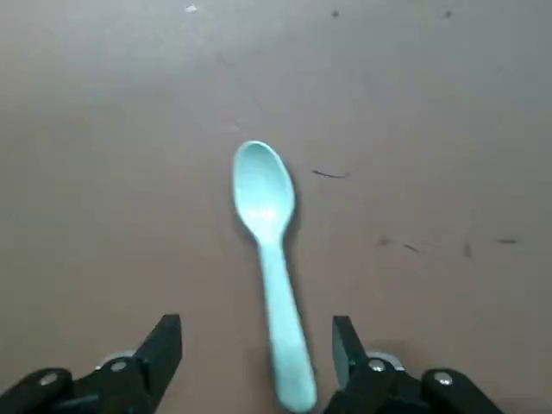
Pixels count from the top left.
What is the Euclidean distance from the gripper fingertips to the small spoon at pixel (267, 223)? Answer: The gap is 5.6 cm.
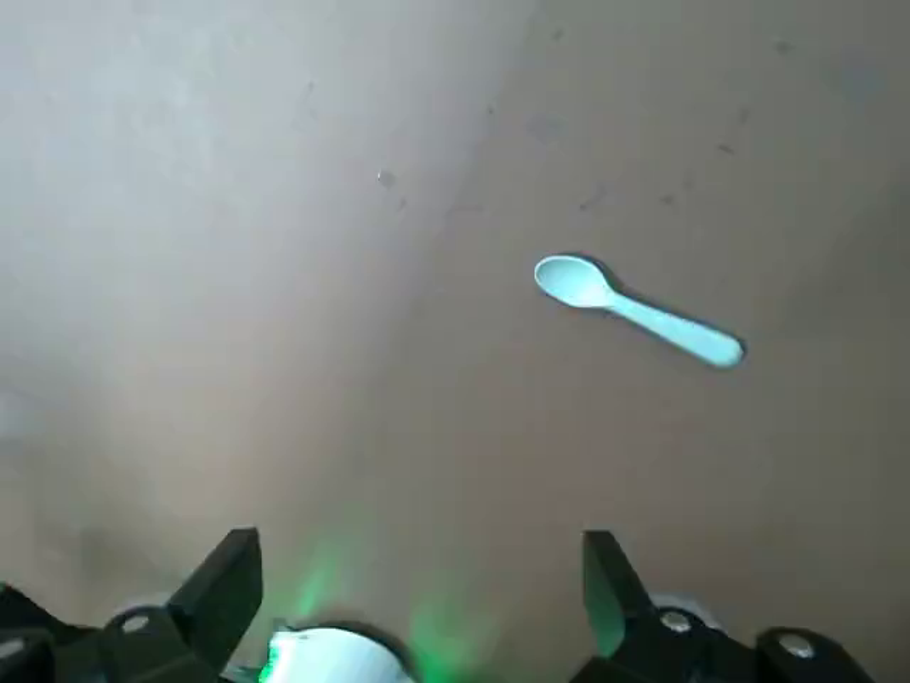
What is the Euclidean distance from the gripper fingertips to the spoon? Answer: The gap is 28.1 cm.
